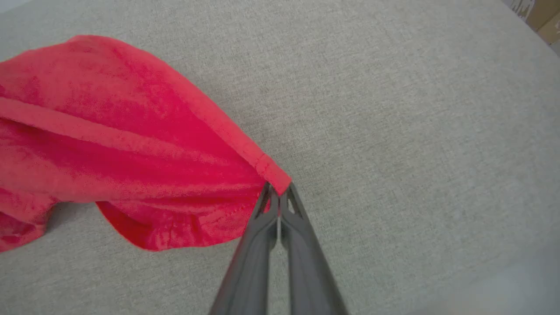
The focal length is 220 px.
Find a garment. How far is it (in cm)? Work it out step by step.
Location: (131, 139)
Opposite edges: (144, 51), (145, 249)
Span in pixels = √((145 − 144)² + (249 − 51)²) = 198 px
True span ≈ 13.2 cm
Distance = focal length × true span / span in pixels = 220 × 13.2 / 198 = 14.7 cm
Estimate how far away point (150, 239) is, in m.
0.136
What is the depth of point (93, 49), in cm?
15.0
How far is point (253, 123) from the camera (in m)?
0.167
